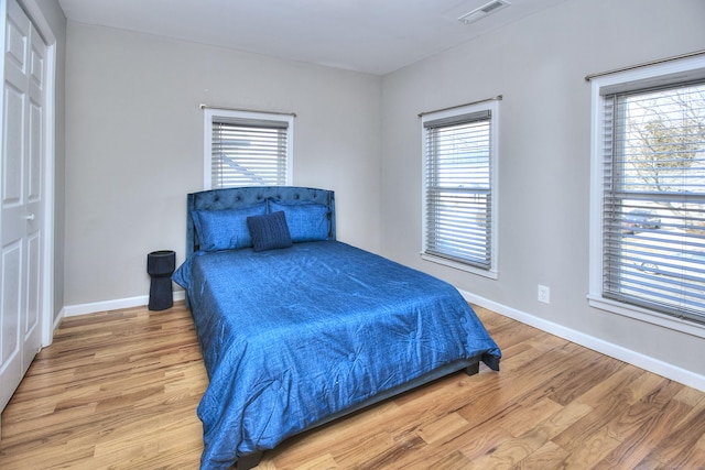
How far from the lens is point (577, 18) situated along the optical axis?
2.63m

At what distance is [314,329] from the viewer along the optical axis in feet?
5.71

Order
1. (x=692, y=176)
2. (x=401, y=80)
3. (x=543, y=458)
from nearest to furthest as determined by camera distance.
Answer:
(x=543, y=458)
(x=692, y=176)
(x=401, y=80)

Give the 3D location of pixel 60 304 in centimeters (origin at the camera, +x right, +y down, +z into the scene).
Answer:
(-237, 56, 309)

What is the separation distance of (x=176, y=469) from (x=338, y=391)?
0.72 m

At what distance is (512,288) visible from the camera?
10.6 ft

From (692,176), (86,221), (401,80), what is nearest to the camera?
(692,176)

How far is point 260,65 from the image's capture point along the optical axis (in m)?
3.85

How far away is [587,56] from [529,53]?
479mm

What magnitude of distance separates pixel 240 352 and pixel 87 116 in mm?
2814

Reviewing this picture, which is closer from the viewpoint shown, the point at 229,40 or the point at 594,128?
the point at 594,128

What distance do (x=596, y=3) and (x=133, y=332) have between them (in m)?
4.02

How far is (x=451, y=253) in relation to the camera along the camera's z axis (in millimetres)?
3861

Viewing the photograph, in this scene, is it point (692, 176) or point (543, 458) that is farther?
point (692, 176)

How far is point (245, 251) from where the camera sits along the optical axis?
3322 mm

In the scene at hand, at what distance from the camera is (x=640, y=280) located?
7.91ft

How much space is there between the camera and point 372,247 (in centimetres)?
472

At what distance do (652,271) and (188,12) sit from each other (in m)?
3.72

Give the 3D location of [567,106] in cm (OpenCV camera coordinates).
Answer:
(154, -92, 272)

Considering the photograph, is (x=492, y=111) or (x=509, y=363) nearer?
(x=509, y=363)

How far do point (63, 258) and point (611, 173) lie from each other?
4203mm

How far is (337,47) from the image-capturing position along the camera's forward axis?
12.1ft

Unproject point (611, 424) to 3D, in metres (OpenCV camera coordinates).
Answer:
(1.26, 0.92, 1.85)
